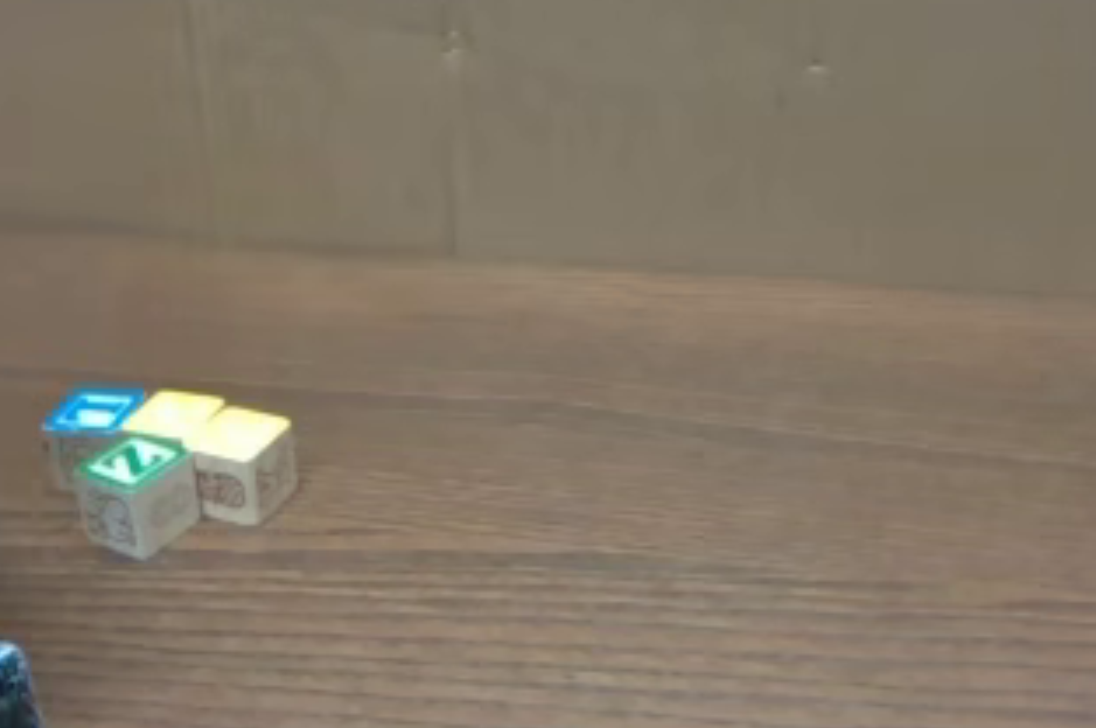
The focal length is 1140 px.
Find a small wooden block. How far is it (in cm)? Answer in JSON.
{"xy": [138, 512], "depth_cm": 39.9}
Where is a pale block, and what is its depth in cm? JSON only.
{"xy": [82, 432], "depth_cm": 42.6}
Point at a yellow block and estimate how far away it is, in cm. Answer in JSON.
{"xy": [176, 414], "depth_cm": 43.5}
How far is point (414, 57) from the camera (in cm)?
60.5
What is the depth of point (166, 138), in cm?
64.9
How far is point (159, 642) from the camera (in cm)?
36.8
